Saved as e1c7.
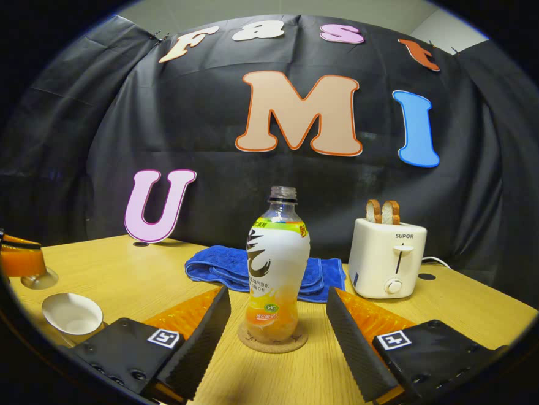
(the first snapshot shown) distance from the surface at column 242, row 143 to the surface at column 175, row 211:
0.331 m
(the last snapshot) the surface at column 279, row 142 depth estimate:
0.550 m
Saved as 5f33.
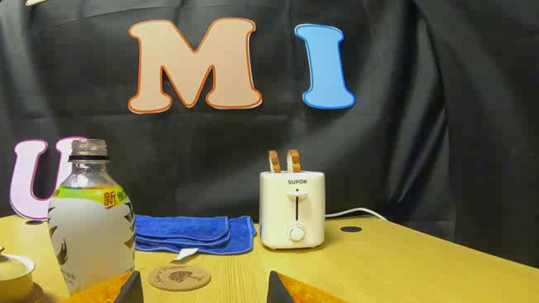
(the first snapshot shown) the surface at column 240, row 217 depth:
0.599 m
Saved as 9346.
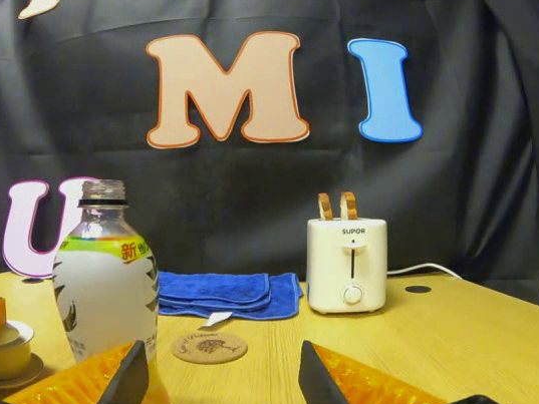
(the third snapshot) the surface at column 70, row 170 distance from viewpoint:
0.707 m
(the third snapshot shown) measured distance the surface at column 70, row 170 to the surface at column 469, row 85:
1.060 m
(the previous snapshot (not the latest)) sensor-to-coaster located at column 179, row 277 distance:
0.341 m
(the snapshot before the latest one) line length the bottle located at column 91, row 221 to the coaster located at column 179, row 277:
0.279 m
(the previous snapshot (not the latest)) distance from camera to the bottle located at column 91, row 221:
0.123 m
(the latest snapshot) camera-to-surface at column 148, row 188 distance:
0.712 m
